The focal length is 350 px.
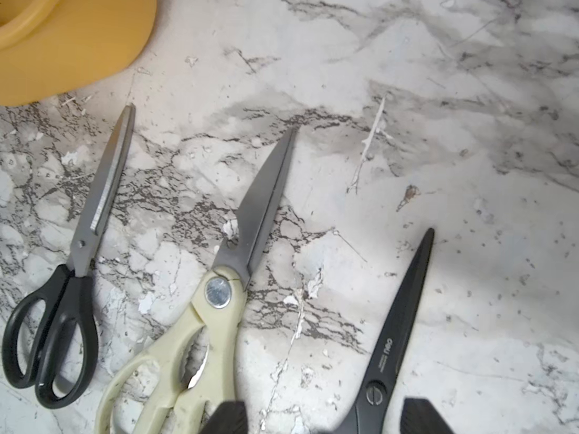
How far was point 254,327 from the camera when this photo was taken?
0.594 ft

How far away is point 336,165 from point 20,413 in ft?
0.783

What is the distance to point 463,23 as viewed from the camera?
0.518 feet

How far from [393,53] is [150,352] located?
184mm

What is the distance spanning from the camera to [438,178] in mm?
157

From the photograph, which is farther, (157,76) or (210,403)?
(157,76)

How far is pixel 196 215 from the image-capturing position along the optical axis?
19.6 centimetres

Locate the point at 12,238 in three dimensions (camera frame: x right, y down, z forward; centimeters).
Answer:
(-17.5, 1.3, 23.6)

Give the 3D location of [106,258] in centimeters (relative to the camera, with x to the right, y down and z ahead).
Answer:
(-10.5, 2.3, 21.2)

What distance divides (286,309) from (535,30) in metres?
0.163

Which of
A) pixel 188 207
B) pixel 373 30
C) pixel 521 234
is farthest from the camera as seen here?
pixel 188 207

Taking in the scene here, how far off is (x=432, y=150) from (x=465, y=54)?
0.043 m

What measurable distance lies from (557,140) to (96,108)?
24.3 centimetres

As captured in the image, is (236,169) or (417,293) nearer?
(417,293)

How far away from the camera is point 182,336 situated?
0.598ft

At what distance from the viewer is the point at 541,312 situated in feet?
0.462

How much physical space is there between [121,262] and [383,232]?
148 mm

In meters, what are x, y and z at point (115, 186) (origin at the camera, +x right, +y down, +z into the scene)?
(-0.099, -0.017, 0.212)

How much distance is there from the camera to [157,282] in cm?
20.1

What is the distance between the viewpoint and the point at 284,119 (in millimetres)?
183

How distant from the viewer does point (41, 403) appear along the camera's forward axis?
0.206 meters

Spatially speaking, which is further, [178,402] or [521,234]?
[178,402]

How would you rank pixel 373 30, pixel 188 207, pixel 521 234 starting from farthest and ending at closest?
pixel 188 207 → pixel 373 30 → pixel 521 234
